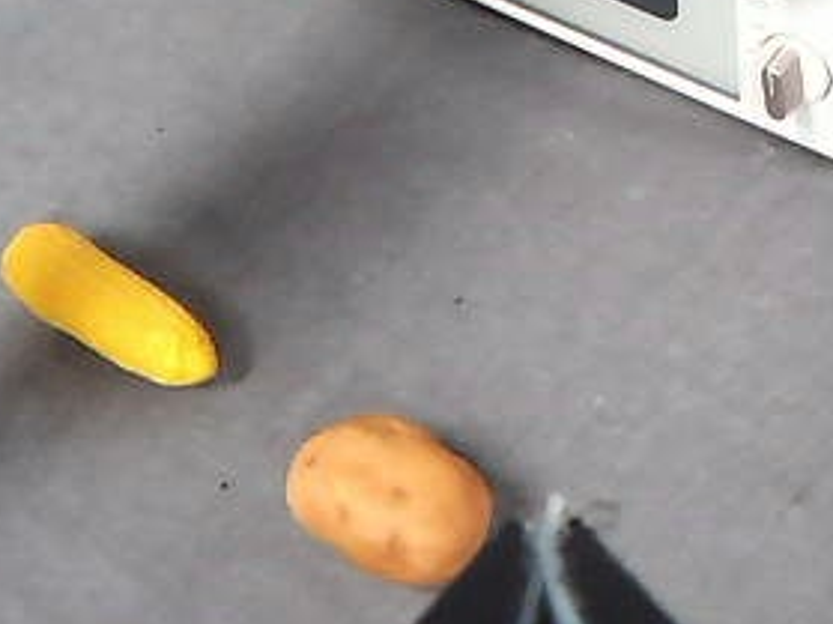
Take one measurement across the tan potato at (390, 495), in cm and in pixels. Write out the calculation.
Real span ≈ 6.0 cm
Edges: (349, 559), (432, 434)
Apparent span = √((432 − 349)² + (559 − 434)²) = 150 px
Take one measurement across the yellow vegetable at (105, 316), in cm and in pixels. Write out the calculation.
Real span ≈ 4.2 cm
Edges: (85, 346), (137, 272)
Apparent span = √((137 − 85)² + (346 − 272)²) = 90 px
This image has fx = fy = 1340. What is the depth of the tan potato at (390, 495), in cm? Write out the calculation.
Depth = focal length × real span ÷ apparent span = 1340 × 6.0 ÷ 150 = 53.6 cm
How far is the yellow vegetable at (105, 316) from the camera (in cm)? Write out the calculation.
Depth = focal length × real span ÷ apparent span = 1340 × 4.2 ÷ 90 = 62.5 cm
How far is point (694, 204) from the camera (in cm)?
67.1
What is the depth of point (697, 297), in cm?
64.0
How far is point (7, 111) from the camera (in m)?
0.769
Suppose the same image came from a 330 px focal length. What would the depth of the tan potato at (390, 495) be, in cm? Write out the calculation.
Depth = focal length × real span ÷ apparent span = 330 × 6.0 ÷ 150 = 13.2 cm
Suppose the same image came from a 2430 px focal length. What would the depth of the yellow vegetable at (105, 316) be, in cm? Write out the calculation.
Depth = focal length × real span ÷ apparent span = 2430 × 4.2 ÷ 90 = 113.4 cm
